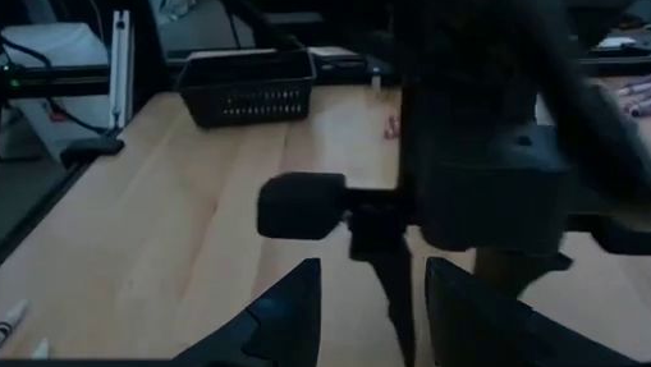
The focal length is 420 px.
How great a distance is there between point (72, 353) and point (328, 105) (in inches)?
14.85

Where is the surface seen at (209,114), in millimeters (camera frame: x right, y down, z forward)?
(-127, -75, 463)

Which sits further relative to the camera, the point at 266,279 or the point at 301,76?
the point at 301,76

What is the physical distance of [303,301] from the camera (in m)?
0.077

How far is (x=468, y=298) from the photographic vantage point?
0.078m

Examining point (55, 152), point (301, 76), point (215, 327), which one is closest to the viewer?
point (215, 327)

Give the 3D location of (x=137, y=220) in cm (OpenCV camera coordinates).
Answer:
(-15.6, 3.1, 34.7)

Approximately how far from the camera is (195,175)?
1.315 feet

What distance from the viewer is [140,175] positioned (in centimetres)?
40.6

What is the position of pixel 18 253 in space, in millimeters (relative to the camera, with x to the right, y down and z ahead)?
(-235, 54, 319)

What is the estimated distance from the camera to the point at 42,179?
1.977 metres

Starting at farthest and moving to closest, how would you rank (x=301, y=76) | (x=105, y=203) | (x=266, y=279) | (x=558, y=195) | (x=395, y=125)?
1. (x=301, y=76)
2. (x=395, y=125)
3. (x=105, y=203)
4. (x=266, y=279)
5. (x=558, y=195)

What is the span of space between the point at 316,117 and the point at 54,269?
30.5cm

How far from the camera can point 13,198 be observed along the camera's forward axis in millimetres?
1851

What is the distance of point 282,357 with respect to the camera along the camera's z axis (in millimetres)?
60

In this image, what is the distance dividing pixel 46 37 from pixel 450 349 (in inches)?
86.14

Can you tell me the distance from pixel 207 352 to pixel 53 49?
2058mm

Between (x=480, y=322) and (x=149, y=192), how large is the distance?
36.3 centimetres

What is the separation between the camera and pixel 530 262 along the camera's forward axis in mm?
181

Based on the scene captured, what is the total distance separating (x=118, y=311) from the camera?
0.267 meters

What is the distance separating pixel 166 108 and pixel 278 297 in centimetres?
51.3

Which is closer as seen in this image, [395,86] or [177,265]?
[177,265]
